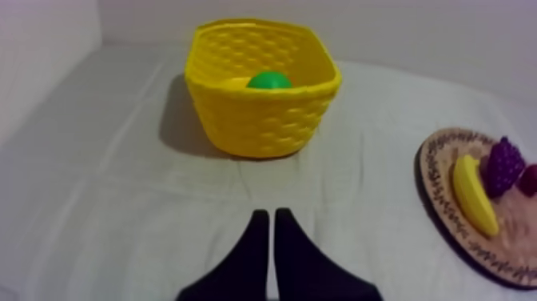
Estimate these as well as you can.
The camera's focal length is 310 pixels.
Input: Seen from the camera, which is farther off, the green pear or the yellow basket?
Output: That's the green pear.
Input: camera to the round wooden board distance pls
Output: Looks like 34.9 cm.
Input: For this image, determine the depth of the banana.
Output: That's 34.9 cm.
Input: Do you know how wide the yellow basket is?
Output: The yellow basket: about 17.6 cm.
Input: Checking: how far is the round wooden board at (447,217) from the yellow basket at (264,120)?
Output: Around 26.8 cm, point to point.
